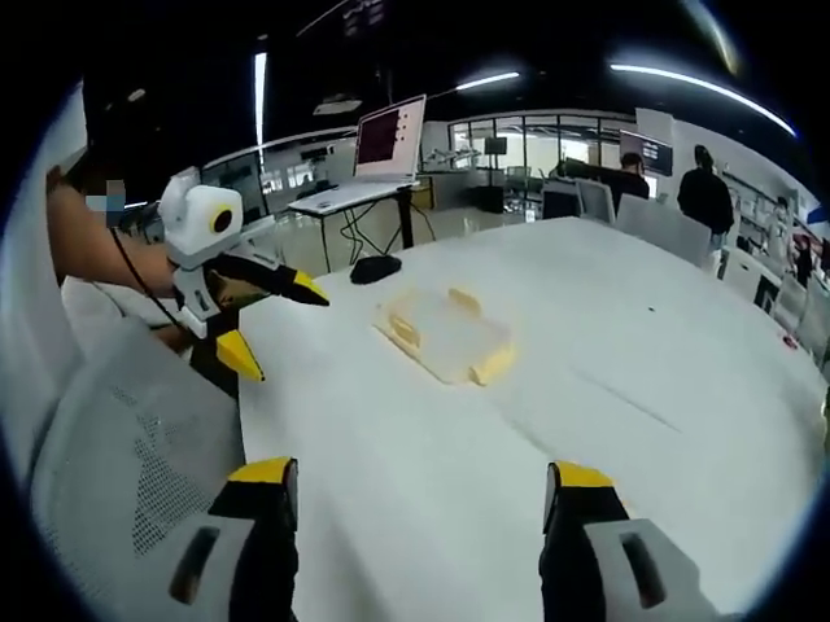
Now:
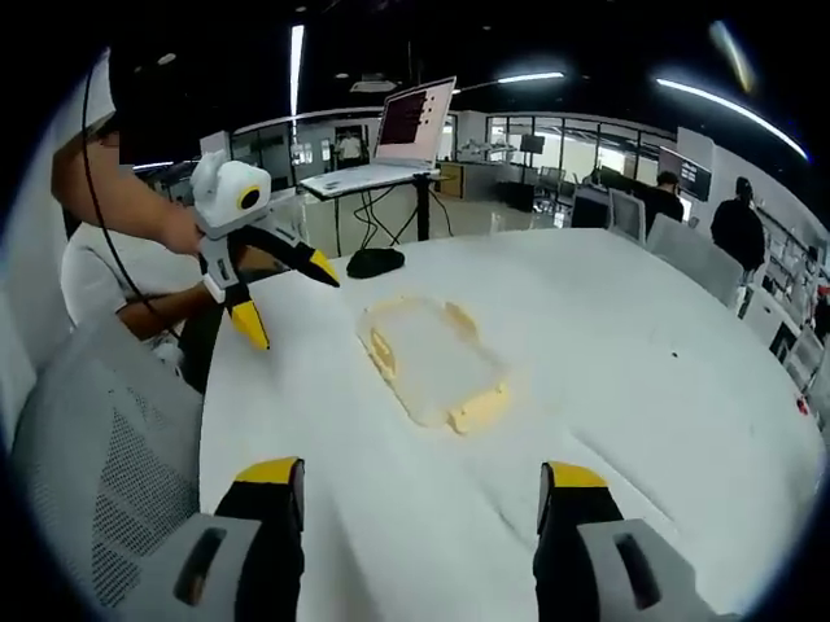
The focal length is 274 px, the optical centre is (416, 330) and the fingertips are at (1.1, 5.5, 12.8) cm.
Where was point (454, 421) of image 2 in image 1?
[477, 376]
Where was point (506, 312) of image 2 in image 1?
[500, 293]
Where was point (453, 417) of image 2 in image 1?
[476, 373]
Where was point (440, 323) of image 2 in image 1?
[445, 306]
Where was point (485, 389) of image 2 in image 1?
[496, 350]
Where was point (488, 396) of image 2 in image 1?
[500, 354]
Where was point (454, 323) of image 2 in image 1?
[458, 304]
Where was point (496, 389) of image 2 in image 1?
[505, 349]
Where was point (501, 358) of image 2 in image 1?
[503, 325]
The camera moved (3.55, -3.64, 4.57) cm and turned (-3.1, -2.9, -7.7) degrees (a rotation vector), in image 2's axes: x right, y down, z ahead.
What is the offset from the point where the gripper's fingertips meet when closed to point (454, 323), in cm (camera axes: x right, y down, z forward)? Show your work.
Same point in image 1: (458, 304)
Lens distortion: small
Without the rotation = (458, 304) rotated by (3.1, 2.9, 7.7) degrees = (477, 296)
Parallax in y = 296 − 323 = -27 px
Pixels from centre = 296 − 330 = -34 px
Depth = (focal length × move down − pixels from centre × move ahead) ÷ parallax = (274 × (-3.64) − (-34) × 4.57) ÷ (-27) = (-997.36 − (-155.38)) ÷ (-27) = -841.98 ÷ (-27) = 31.2 cm
Right of the camera = (x − centre x) × depth ÷ focal length = (454 − 416) × 31.2 ÷ 274 = 4.3 cm
Down from the camera = (y − centre y) × depth ÷ focal length = (323 − 330) × 31.2 ÷ 274 = -0.8 cm
From the fingertips = (right, down, depth) − fingertips = (4.3, -0.8, 31.2) − (1.1, 5.5, 12.8) = (3.2, -6.3, 18.4) cm
Would closing now pinch that exact spot? no
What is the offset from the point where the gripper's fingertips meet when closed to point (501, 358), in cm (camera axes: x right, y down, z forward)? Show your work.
Same point in image 1: (503, 325)
Lens distortion: small
Without the rotation = (503, 325) rotated by (3.1, 2.9, 7.7) degrees = (520, 323)
Parallax in y = 323 − 358 = -35 px
Pixels from centre = 323 − 330 = -7 px
Depth = (focal length × move down − pixels from centre × move ahead) ÷ parallax = (274 × (-3.64) − (-7) × 4.57) ÷ (-35) = (-997.36 − (-31.99)) ÷ (-35) = -965.37 ÷ (-35) = 27.6 cm
Right of the camera ≈ 8.8 cm
Down from the camera ≈ 2.9 cm
From the fingertips = (right, down, depth) − fingertips = (8.8, 2.9, 27.6) − (1.1, 5.5, 12.8) = (7.7, -2.6, 14.8) cm
Would closing now pinch that exact spot? no
